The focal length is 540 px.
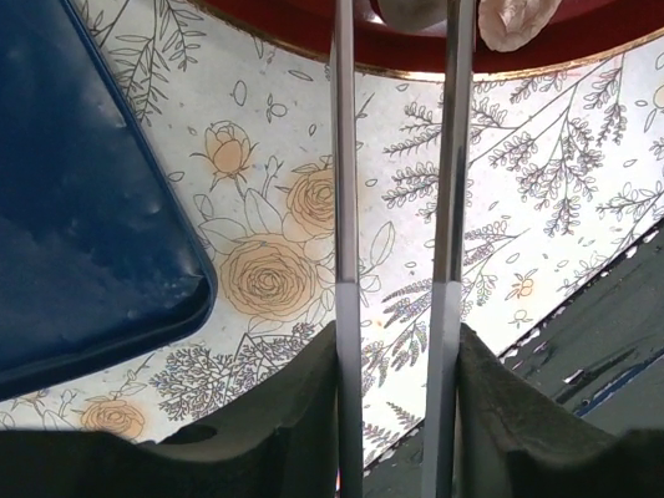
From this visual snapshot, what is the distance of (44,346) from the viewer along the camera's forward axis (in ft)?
0.784

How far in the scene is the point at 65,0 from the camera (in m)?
0.177

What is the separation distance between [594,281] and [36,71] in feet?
0.750

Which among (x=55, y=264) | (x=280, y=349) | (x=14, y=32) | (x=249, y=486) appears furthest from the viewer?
(x=280, y=349)

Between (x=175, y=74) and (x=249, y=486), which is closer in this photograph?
(x=249, y=486)

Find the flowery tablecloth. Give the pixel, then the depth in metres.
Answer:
(550, 182), 0.207 metres

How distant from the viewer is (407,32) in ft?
0.539

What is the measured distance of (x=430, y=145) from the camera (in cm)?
20.0

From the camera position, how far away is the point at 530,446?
0.063m

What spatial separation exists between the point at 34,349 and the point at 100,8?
0.141 meters

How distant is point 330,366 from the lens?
0.117m

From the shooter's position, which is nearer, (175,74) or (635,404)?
(175,74)

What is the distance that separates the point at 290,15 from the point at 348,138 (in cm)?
6.0

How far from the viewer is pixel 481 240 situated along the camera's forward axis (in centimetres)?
21.9

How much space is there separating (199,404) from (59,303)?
74 mm

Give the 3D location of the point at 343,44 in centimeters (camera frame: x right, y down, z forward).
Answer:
(0.3, -5.0, 13.3)

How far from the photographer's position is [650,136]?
198 millimetres

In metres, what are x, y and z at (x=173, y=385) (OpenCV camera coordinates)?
(-0.070, 0.062, 0.251)
